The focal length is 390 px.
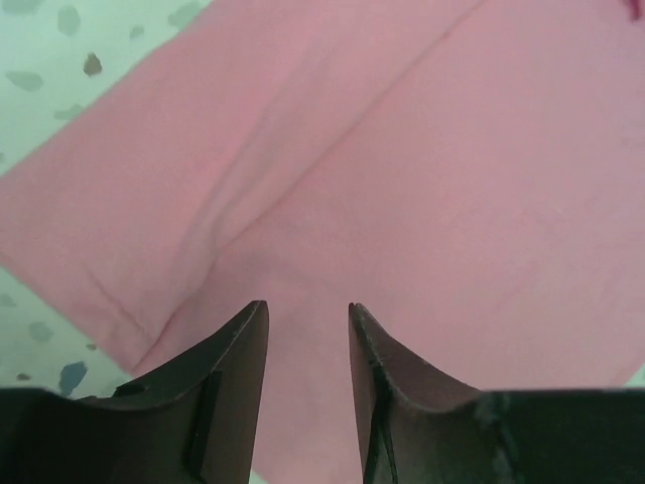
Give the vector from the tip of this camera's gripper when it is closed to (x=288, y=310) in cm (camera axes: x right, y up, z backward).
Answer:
(-1.5, -1.3, -8.0)

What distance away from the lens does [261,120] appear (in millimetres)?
220

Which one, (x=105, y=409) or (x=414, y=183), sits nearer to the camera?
(x=105, y=409)

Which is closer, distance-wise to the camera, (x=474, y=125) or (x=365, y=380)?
(x=365, y=380)

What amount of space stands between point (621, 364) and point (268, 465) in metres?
0.255

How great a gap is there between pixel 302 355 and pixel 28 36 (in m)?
0.219

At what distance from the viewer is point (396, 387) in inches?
2.83

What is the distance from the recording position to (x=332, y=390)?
23.5 centimetres

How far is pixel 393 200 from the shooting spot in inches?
9.39

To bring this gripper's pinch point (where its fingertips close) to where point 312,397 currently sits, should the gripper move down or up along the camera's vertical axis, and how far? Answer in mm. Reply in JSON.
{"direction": "down", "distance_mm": 66}

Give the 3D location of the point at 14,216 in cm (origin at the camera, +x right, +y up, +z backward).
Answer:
(-15.9, 1.5, -19.6)

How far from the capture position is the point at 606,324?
0.903 ft

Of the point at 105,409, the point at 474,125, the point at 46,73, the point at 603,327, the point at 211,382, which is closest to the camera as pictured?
the point at 105,409

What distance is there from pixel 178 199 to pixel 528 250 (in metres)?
0.221

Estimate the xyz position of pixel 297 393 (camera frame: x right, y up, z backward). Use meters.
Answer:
(-0.018, -0.087, -0.231)

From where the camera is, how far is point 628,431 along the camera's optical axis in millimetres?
32

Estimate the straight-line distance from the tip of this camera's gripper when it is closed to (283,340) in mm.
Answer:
87

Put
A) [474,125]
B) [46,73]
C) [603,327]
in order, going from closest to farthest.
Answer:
[46,73]
[474,125]
[603,327]

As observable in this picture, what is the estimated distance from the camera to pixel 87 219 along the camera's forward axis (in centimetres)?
20.4

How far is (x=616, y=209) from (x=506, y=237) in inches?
3.55

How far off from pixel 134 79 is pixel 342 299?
0.166 metres

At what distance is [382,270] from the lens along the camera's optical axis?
23.9cm

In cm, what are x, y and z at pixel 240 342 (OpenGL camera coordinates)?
(-2.3, -2.5, -10.2)

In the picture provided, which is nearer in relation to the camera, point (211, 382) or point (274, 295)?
point (211, 382)

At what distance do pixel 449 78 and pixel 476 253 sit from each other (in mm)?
111

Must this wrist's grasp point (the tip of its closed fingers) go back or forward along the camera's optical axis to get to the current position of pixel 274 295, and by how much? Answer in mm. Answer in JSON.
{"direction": "forward", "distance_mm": 78}

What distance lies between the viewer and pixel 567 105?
262 mm
